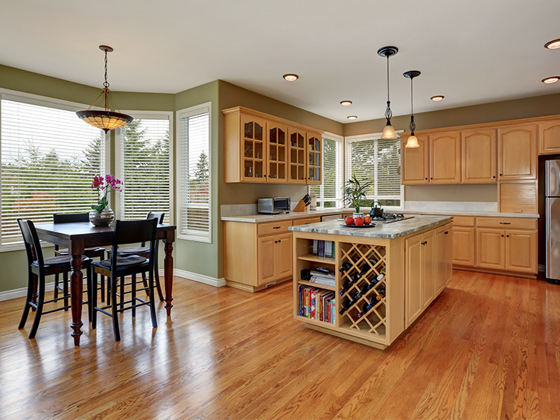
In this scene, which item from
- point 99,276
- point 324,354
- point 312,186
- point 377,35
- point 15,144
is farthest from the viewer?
point 312,186

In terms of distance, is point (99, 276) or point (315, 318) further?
point (99, 276)

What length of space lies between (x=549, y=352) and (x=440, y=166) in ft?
11.3

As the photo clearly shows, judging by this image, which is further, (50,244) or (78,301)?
(50,244)

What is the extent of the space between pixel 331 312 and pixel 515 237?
3.30 metres

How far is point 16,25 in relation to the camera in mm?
3016

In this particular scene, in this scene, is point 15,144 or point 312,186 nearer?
point 15,144

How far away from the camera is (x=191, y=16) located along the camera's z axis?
2.79 metres

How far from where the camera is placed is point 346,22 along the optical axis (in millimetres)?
2783

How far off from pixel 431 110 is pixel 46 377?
5898 mm

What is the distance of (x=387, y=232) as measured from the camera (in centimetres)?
242

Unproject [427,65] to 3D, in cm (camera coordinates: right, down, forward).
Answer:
(164, -160, 361)

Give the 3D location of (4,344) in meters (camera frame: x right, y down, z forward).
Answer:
(-2.14, 1.05, 2.84)

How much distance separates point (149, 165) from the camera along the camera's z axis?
4867mm

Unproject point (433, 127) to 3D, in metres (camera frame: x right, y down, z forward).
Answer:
(2.62, -1.40, 5.55)

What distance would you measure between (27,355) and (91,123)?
1988mm

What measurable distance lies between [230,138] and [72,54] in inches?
70.0

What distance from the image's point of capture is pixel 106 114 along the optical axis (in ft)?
10.6

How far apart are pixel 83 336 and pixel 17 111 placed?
9.03 feet

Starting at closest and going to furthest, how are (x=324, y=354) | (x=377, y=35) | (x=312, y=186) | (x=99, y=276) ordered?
(x=324, y=354) < (x=377, y=35) < (x=99, y=276) < (x=312, y=186)

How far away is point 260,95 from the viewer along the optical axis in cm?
491

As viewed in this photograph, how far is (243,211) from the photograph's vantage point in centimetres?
476

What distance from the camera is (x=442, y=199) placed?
5.54 meters
